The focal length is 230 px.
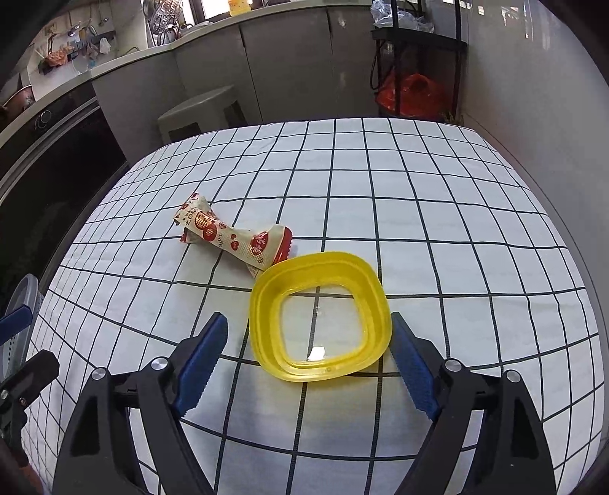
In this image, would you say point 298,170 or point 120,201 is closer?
point 298,170

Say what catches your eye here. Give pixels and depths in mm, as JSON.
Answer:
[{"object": "crumpled snack wrapper", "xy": [232, 236], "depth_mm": 132}, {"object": "yellow tray", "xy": [320, 316], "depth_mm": 132}]

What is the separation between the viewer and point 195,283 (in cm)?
15.8

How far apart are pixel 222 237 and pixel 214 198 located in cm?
10.9

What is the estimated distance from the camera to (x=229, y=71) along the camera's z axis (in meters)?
0.72

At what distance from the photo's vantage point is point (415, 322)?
0.389 feet

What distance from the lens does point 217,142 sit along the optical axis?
30.8 centimetres

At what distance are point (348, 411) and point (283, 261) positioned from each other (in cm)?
9.4

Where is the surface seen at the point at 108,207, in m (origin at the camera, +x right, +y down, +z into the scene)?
(-0.331, -0.087, 0.281)

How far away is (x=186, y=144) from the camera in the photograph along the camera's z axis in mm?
333

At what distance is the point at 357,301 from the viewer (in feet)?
0.44

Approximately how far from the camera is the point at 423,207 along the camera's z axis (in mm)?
174

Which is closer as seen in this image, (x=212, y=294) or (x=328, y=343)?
(x=328, y=343)

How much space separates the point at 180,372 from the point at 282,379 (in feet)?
0.20

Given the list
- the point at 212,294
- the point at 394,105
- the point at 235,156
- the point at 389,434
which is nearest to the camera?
the point at 389,434

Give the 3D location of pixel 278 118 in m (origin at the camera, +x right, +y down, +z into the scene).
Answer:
(-0.122, -0.630, 0.908)

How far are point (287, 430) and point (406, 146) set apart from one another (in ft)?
0.96

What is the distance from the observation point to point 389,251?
152mm
